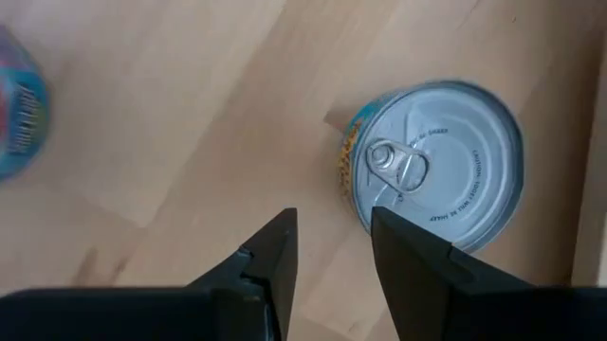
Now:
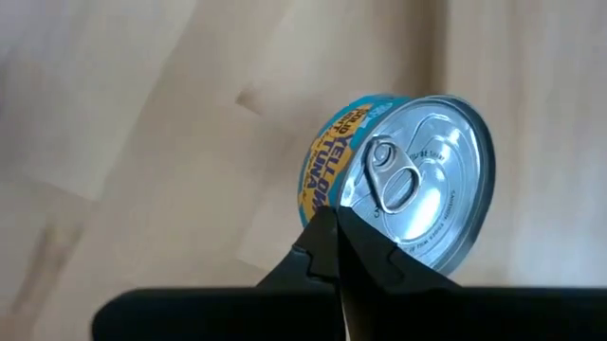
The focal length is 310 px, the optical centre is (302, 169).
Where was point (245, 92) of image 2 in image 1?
[332, 109]
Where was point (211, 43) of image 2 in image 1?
[297, 48]
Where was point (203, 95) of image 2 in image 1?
[282, 110]
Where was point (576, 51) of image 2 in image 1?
out of view
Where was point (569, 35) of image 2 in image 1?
out of view
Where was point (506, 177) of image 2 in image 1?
out of view
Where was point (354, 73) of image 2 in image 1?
hidden
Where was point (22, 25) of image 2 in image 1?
[94, 23]
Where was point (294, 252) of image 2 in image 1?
on the gripper
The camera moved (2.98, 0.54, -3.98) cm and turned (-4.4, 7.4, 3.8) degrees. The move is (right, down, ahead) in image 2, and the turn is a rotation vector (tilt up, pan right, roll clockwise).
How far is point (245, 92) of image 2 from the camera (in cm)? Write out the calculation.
Same point in image 1: (332, 109)
Lens distortion: small
Corrected for the turn = (332, 109) rotated by (4.4, -7.4, -3.8) degrees = (287, 84)
Shift in x = 287 − 245 = 42 px
Pixels from centre = 287 − 302 = -15 px
Depth = (focal length × move right − pixels from centre × move ahead) ÷ shift = (310 × 2.98 − (-15) × (-3.98)) ÷ 42 = (923.8 − 59.7) ÷ 42 = 864.1 ÷ 42 = 20.6 cm
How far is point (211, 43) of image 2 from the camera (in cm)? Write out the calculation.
Same point in image 1: (297, 48)
Lens distortion: small
Corrected for the turn = (297, 48) rotated by (4.4, -7.4, -3.8) degrees = (247, 20)
Shift in x = 247 − 211 = 36 px
Pixels from centre = 247 − 302 = -55 px
Depth = (focal length × move right − pixels from centre × move ahead) ÷ shift = (310 × 2.98 − (-55) × (-3.98)) ÷ 36 = (923.8 − 218.9) ÷ 36 = 704.9 ÷ 36 = 19.6 cm
